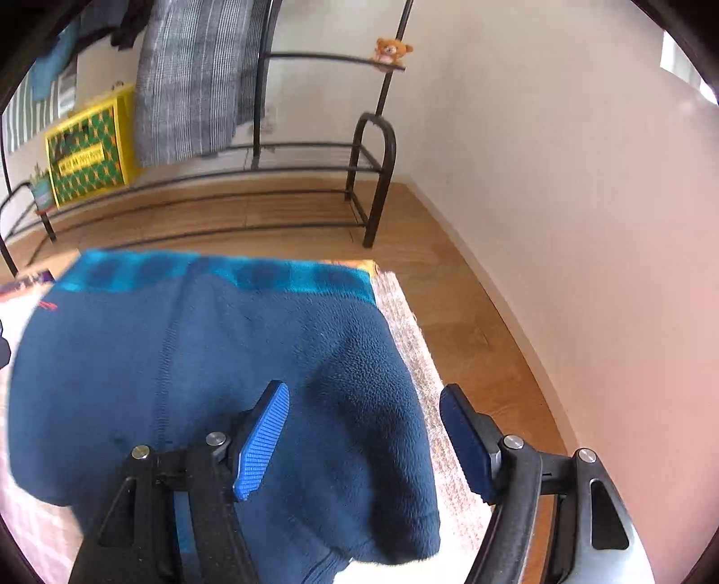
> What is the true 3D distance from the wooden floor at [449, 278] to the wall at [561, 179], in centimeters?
47.3 cm
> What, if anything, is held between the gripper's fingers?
Nothing appears to be held between the gripper's open fingers.
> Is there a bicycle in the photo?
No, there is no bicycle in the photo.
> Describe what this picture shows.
A gripper with blue-padded fingers is over a dark blue fleecy garment with a teal checked band, laid on a light cloth, with a black metal rack, a yellow and green box and a small bear figure behind it.
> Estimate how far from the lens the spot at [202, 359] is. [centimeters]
13.8 cm
